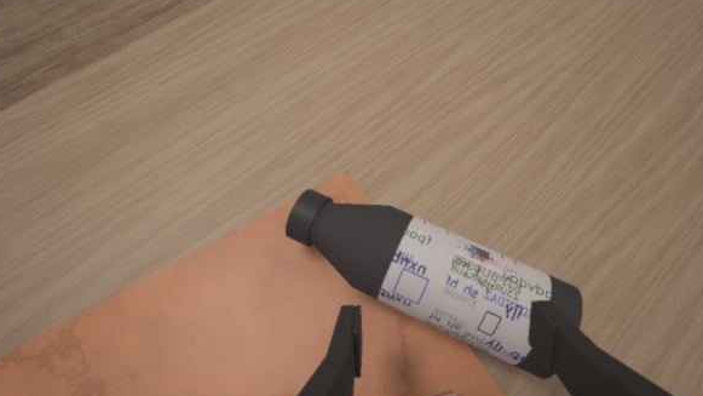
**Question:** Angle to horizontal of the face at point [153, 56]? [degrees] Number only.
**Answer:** 0

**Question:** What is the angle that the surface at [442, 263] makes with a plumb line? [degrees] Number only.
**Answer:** 89

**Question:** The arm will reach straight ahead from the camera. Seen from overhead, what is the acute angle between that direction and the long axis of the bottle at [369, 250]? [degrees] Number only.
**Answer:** 58

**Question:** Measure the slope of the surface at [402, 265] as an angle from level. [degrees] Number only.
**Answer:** 22

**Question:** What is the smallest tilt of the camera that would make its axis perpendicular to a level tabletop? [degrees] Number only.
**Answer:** 25

